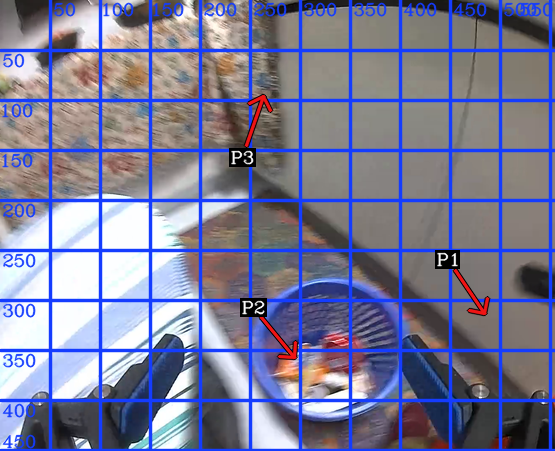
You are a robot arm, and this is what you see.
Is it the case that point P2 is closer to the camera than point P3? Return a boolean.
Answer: True
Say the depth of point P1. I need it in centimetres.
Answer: Roughly 41.1 cm
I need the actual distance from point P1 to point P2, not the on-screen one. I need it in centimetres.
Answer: Roughly 44.2 cm
